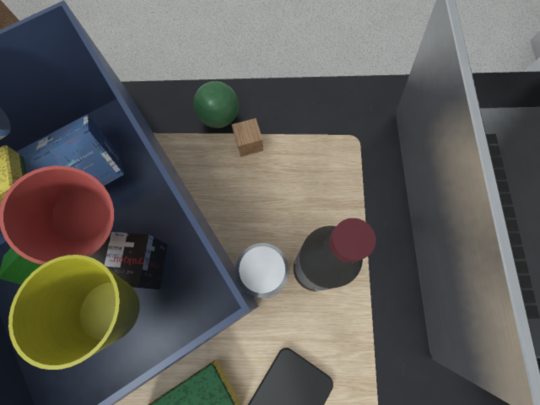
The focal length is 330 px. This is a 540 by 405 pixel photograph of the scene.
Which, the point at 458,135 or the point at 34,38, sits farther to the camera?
the point at 34,38

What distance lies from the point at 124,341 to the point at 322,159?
371 millimetres

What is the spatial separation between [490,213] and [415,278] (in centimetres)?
22.7

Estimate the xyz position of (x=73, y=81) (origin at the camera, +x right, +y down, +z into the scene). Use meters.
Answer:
(-0.275, -0.170, 0.460)

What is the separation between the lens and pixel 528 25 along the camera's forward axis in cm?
164.4

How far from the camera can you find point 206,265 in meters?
0.45

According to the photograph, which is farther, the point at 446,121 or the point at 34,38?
the point at 34,38

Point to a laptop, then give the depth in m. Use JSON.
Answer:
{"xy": [472, 217], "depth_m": 0.275}

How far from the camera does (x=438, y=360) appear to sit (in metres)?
0.39

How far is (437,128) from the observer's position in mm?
344

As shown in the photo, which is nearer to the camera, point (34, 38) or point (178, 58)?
point (34, 38)

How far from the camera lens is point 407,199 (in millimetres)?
479

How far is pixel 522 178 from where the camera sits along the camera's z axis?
47.6 centimetres

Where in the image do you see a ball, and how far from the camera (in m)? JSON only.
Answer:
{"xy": [216, 105], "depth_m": 0.460}

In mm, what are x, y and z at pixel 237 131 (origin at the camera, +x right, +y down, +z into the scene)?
(-47, -103, 473)

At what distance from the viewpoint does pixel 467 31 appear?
1.64 meters

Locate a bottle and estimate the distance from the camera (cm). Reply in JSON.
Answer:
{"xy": [333, 255], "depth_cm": 24.8}

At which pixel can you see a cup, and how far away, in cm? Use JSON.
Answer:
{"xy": [56, 214], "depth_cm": 37.4}

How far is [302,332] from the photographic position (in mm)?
429

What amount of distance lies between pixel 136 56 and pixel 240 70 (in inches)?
20.64

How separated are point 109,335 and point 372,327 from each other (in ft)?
1.04
